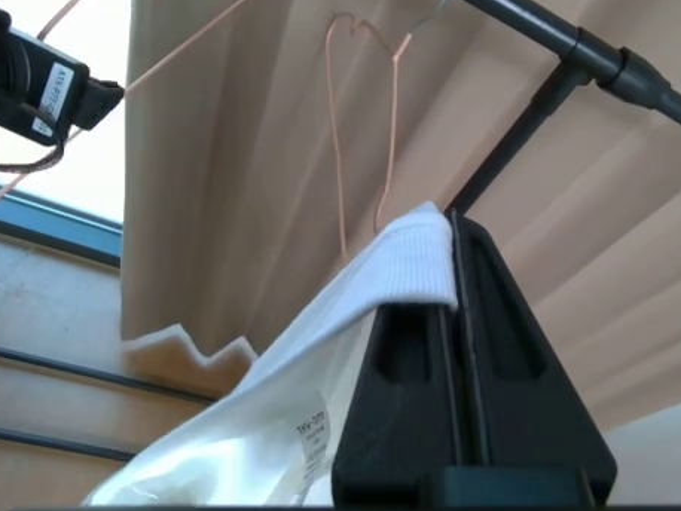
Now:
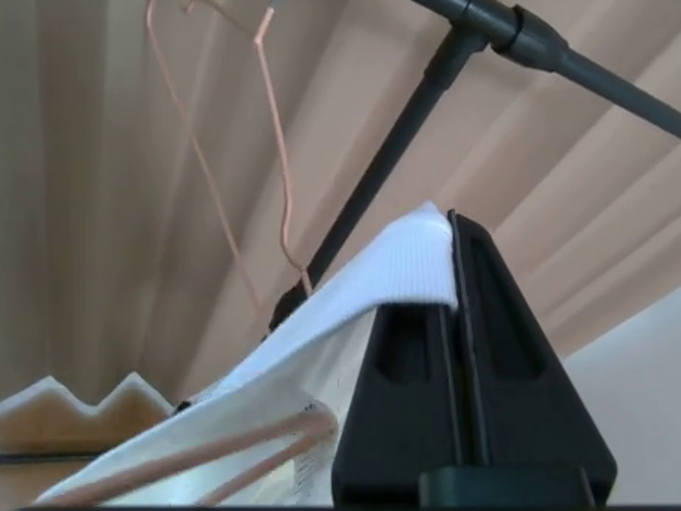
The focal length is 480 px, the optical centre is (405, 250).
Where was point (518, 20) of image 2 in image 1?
[622, 60]
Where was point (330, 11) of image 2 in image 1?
[463, 40]
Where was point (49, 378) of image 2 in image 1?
[178, 325]
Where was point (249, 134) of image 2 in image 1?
[377, 139]
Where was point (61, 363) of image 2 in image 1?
[190, 315]
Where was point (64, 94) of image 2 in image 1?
[241, 90]
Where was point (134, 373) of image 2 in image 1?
[242, 337]
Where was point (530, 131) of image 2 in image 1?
[639, 168]
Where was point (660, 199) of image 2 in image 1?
out of view
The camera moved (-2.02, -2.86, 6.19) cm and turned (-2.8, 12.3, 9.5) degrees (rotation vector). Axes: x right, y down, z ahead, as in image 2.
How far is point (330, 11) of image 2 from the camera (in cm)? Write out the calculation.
In image 1: (463, 40)
Lens distortion: small
Corrected for the turn = (463, 40) rotated by (2.8, -12.3, -9.5) degrees = (322, 12)
Parallax in x = 322 - 330 = -8 px, too small to triangulate
Depth ≈ 54.7 cm
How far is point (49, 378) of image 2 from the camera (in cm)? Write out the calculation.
In image 1: (178, 325)
Lens distortion: small
Corrected for the turn = (178, 325) rotated by (2.8, -12.3, -9.5) degrees = (55, 360)
Parallax in y = 360 - 378 = -18 px
Pixels from centre = 360 - 250 = 110 px
Depth = (focal length * move down - pixels from centre * move ahead) / parallax = (480 * (-2.86) - 110 * 6.19) / (-18) = (-1372.8 - 680.9) / (-18) = -2053.7 / (-18) = 114.1 cm
